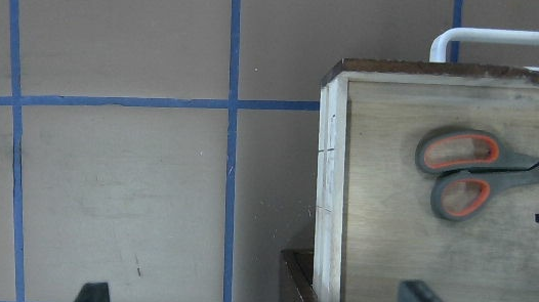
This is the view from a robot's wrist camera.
<question>What direction, left or right, puts the gripper in line with the drawer at (375, 232)?</question>
<answer>right</answer>
<question>What's the along-axis gap between the gripper tips and the drawer at (375, 232), in centimetres? Roughly is fine. Just the number.</question>
<answer>25</answer>
